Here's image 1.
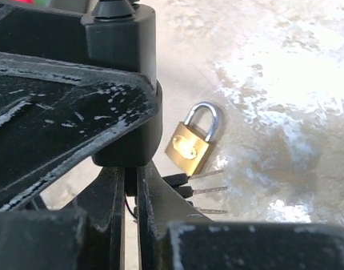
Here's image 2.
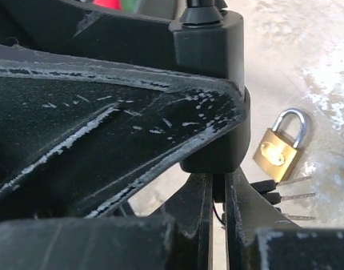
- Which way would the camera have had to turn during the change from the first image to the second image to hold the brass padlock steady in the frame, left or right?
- right
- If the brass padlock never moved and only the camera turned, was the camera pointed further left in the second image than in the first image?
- yes
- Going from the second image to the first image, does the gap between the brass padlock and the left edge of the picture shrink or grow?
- shrink
